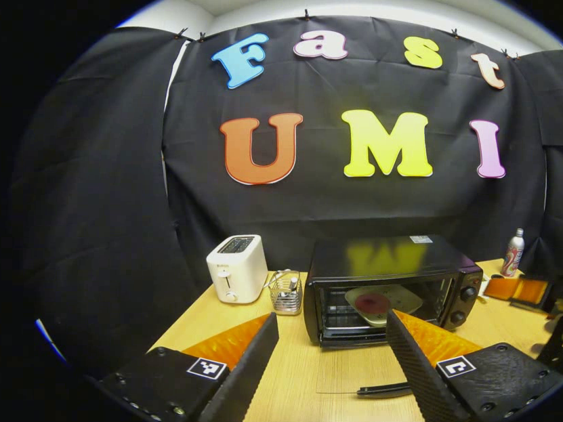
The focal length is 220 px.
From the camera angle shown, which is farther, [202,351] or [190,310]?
[190,310]

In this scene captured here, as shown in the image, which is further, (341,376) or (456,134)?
(456,134)

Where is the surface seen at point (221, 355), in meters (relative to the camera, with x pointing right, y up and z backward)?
(-0.037, -0.080, -0.084)

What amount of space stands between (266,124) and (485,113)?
0.905 m

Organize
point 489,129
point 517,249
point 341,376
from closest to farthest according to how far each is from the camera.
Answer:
1. point 341,376
2. point 517,249
3. point 489,129

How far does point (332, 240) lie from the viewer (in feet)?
1.578

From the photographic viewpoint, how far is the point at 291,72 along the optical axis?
2.205 ft

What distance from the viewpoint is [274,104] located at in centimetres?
71.0

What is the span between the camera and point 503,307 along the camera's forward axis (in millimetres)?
261

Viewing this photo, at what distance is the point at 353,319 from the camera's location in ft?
1.181

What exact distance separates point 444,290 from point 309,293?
0.250 meters

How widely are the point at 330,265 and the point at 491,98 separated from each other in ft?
3.427

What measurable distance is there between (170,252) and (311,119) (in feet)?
2.451

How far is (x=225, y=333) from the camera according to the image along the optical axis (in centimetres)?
10.8

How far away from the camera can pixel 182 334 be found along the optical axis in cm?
39.1

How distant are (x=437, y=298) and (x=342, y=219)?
439 mm

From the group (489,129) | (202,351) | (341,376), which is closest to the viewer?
(202,351)

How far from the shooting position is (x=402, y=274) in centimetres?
28.2

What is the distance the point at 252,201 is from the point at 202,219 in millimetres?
222

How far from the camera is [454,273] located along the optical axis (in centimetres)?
24.9

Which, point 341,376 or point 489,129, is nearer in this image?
point 341,376

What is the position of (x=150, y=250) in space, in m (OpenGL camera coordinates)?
(-0.485, -0.142, -0.663)

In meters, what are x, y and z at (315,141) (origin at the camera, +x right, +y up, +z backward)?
(0.105, 0.270, -0.701)
